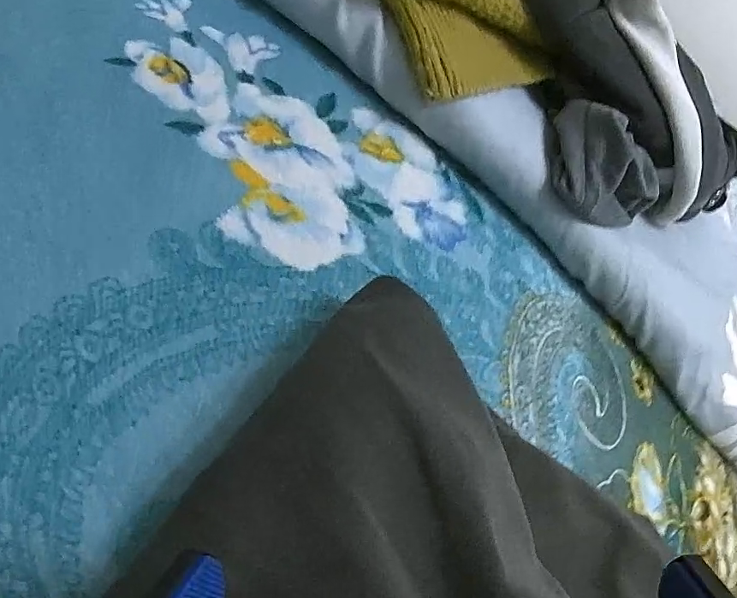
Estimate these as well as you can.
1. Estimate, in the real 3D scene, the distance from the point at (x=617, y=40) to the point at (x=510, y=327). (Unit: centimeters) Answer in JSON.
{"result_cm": 23.8}
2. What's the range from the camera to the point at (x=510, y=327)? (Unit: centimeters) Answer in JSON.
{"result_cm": 32.2}
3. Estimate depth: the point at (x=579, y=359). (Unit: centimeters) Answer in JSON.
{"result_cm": 35.9}
